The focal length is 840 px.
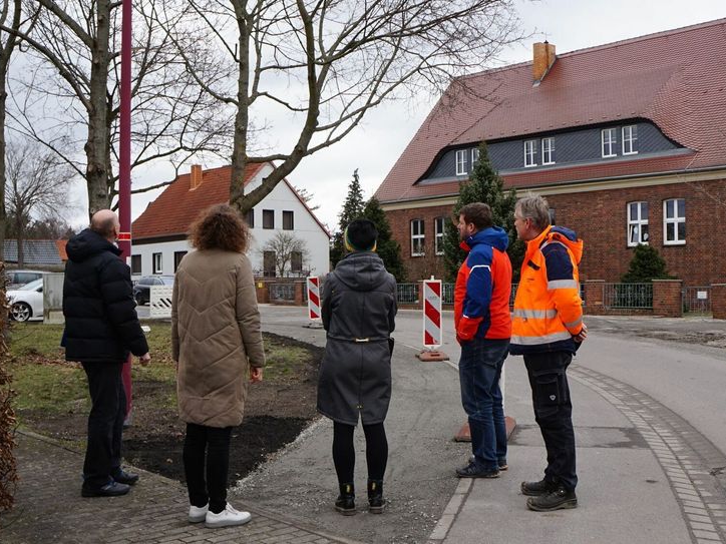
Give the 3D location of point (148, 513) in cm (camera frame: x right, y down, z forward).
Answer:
(-135, 152, 529)

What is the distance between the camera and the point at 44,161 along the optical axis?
21.0 meters

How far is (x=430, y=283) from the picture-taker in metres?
14.0

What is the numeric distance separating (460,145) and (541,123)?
4465 millimetres

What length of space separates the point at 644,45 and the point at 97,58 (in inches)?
1354

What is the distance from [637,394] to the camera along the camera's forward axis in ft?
35.0

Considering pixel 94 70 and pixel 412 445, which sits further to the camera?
pixel 94 70

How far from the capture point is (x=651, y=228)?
34.3 meters

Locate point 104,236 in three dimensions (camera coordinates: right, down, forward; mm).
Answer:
(-1849, -252, 6031)

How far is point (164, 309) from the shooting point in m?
23.1

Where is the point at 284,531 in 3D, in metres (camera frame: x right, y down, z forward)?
(-0.47, 1.54, 4.97)

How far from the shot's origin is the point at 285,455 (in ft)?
23.6

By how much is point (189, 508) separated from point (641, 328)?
61.2 feet

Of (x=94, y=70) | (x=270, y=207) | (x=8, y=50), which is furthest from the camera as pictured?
(x=270, y=207)

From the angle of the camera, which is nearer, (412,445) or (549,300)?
(549,300)

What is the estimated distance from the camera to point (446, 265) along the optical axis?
116 feet

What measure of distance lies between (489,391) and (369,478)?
49.2 inches

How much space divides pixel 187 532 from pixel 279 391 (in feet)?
18.6

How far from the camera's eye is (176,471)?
6.52 metres

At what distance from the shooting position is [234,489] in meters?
6.10

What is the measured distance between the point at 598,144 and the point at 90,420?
3329 cm

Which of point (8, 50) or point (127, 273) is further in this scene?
point (8, 50)

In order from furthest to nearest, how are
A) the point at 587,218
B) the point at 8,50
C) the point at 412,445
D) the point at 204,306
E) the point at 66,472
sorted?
the point at 587,218 → the point at 8,50 → the point at 412,445 → the point at 66,472 → the point at 204,306
